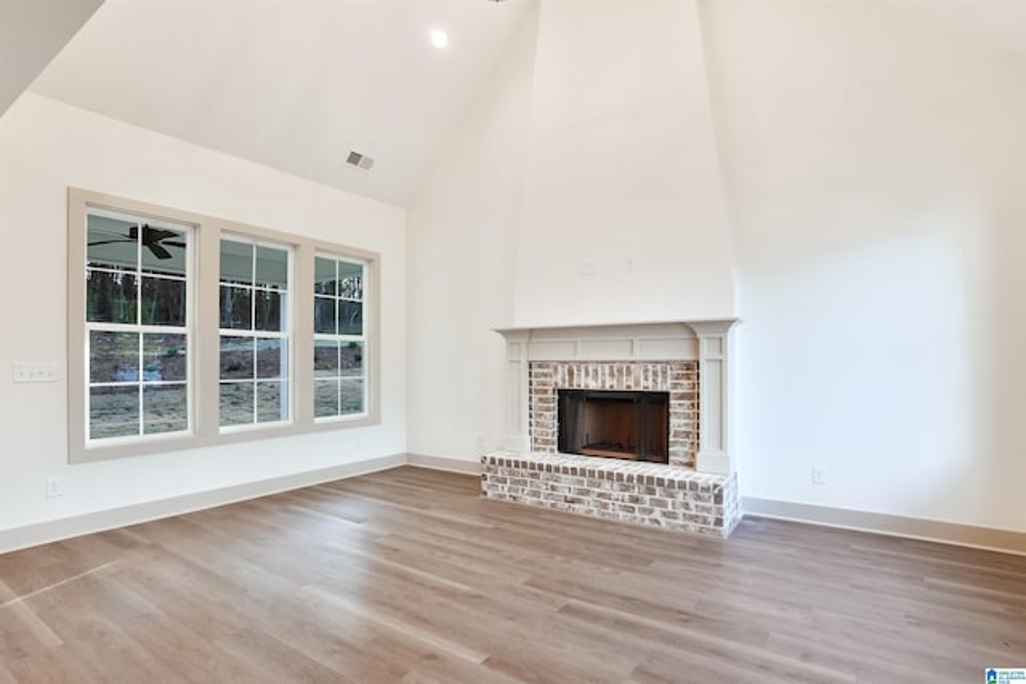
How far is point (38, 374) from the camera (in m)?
3.566
